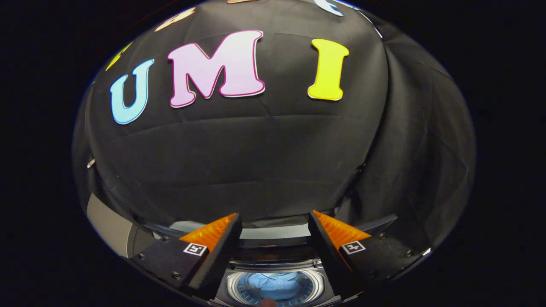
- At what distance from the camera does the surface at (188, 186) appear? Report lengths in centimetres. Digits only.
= 61.1
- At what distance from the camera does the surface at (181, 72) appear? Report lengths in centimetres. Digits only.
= 30.9
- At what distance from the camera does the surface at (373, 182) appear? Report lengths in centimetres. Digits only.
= 63.4
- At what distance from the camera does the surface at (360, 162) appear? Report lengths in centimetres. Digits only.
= 67.8
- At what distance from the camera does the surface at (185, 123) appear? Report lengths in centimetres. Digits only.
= 43.7
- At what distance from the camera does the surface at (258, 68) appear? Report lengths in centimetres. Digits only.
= 36.6
